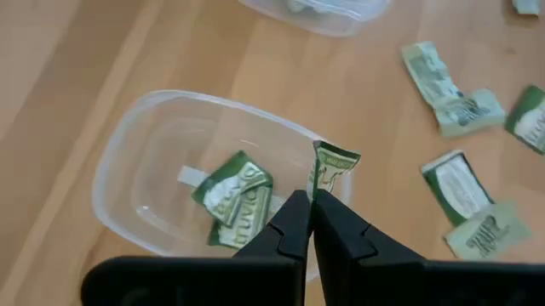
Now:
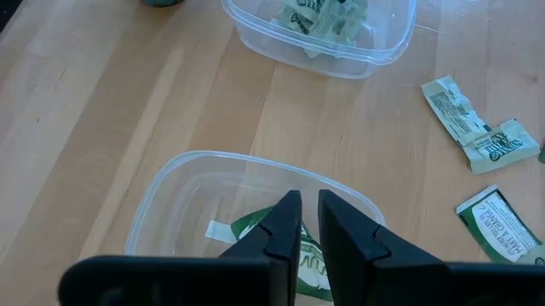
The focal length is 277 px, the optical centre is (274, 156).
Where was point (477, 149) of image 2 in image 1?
[447, 113]
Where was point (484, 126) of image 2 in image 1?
[458, 92]
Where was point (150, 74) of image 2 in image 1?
[128, 13]
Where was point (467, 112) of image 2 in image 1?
[442, 78]
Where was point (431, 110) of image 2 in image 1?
[408, 73]
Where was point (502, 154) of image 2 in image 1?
[471, 120]
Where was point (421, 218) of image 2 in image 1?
[388, 173]
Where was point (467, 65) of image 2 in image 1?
[449, 33]
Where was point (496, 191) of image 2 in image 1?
[460, 154]
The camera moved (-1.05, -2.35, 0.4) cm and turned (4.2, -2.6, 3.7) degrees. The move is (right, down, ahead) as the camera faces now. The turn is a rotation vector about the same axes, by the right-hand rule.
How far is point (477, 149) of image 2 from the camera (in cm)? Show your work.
In image 1: (447, 113)
Lens distortion: small
Without the rotation = (447, 113) rotated by (-4.2, 2.6, -3.7) degrees = (460, 121)
Shift in y = 121 - 149 = -28 px
Pixels from centre = 121 - 156 = -35 px
Depth = (focal length * move down - pixels from centre * move ahead) / shift = (277 * (-2.35) - (-35) * 0.4) / (-28) = (-650.95 - (-14)) / (-28) = -636.95 / (-28) = 22.7 cm
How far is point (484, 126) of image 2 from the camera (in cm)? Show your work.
In image 1: (458, 92)
Lens distortion: small
Without the rotation = (458, 92) rotated by (-4.2, 2.6, -3.7) degrees = (470, 99)
Shift in y = 99 - 126 = -27 px
Pixels from centre = 99 - 156 = -57 px
Depth = (focal length * move down - pixels from centre * move ahead) / shift = (277 * (-2.35) - (-57) * 0.4) / (-27) = (-650.95 - (-22.8)) / (-27) = -628.15 / (-27) = 23.3 cm
